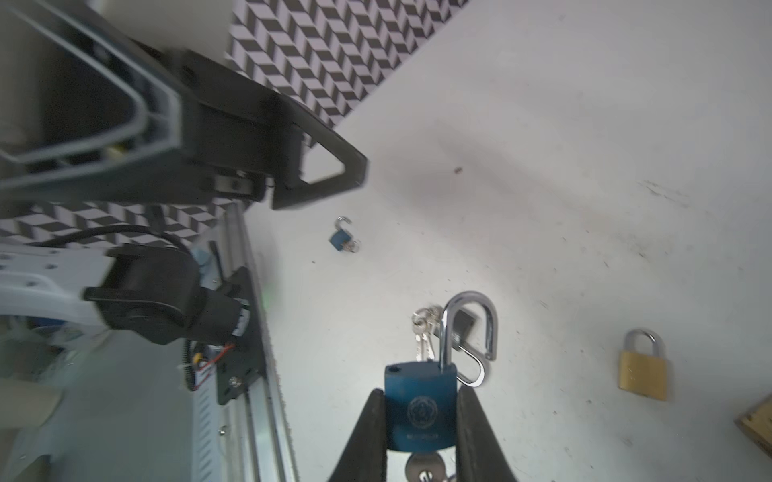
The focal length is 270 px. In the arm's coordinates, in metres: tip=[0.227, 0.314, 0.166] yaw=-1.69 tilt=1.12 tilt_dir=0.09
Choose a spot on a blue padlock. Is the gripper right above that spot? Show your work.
Blue padlock: pixel (419, 412)
Going straight down, the gripper lands at: (412, 408)
Error right in the image ≈ 0.008 m
Error up in the image ≈ -0.002 m
Image right, in the arm's axes = (cos(yaw), sin(yaw)) = (cos(-1.69), sin(-1.69)) = (-0.119, -0.993)
Image up, in the arm's axes = (-sin(yaw), cos(yaw)) = (0.993, -0.119)
Move = error right × image right + error up × image up = 0.008 × (-0.119, -0.993) + (-0.002) × (0.993, -0.119) = (-0.003, -0.008) m
Target = tip + move = (0.227, 0.314) + (-0.003, -0.008) = (0.224, 0.306) m
Length of the move = √((-0.003)² + (-0.008)²) = 0.009 m
Lined up (within 0.02 m)? 0.009 < 0.02, so yes
